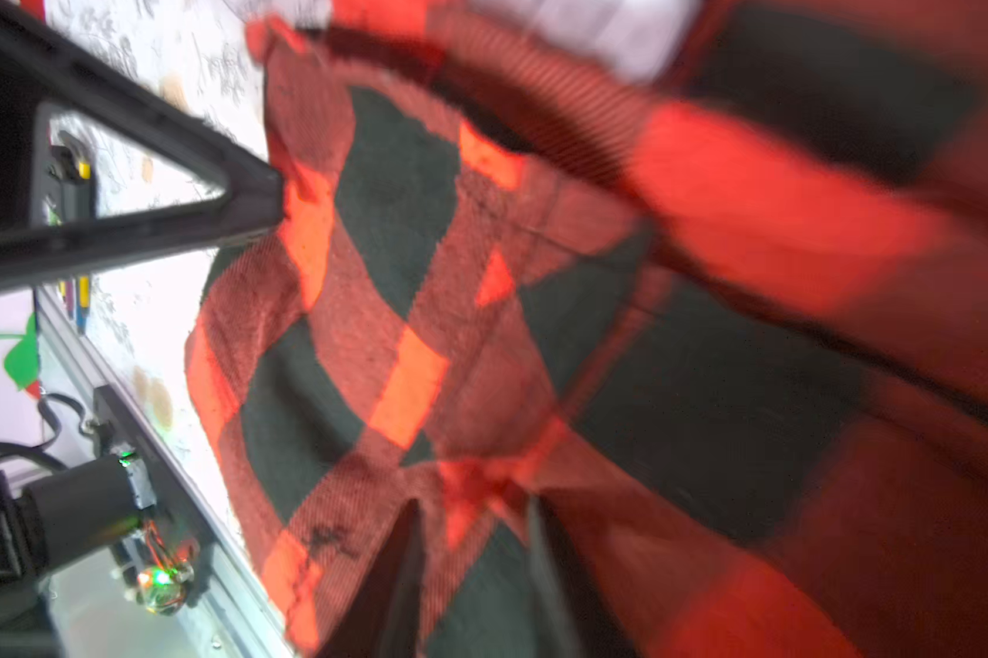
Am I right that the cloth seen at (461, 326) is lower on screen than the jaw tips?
No
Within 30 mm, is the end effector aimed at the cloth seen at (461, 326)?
No
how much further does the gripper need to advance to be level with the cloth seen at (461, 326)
18 mm
